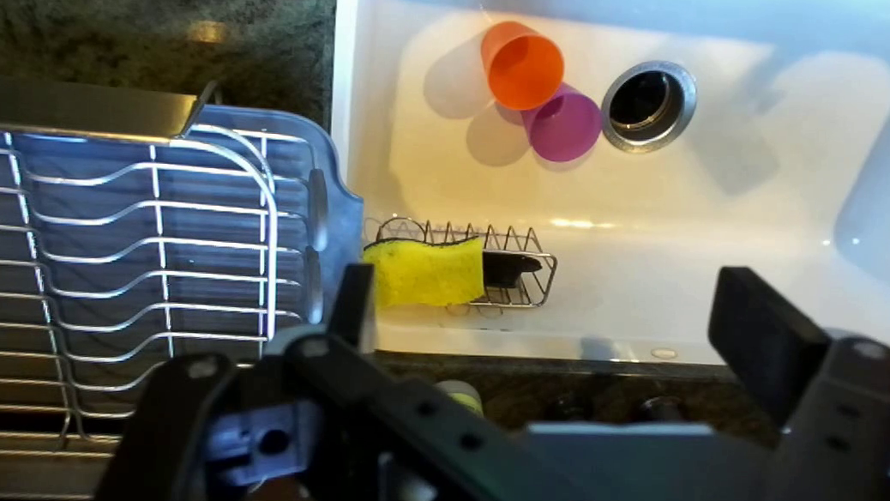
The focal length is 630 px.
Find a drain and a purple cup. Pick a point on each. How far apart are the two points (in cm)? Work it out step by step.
Drain: at (648, 104), depth ≈ 70.7 cm
Purple cup: at (561, 123), depth ≈ 64.4 cm
Difference in the image plane ≈ 11.6 cm
Depth difference = 70.7 − 64.4 = 6.3 cm
Total distance = √(difference in the image plane² + depth difference²) = √(11.6² + 6.3²) = 13.2 cm
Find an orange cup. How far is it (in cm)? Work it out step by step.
Pixel: (523, 58)
Opposite edges: (485, 73), (561, 55)
Size in the image = √((561 − 485)² + (73 − 55)²) = 78 px
True size ≈ 7.7 cm
Depth = focal length × true size / size in the image = 630 × 7.7 / 78 = 62.2 cm
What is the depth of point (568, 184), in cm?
74.7
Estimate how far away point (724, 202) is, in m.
0.76
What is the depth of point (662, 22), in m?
0.66
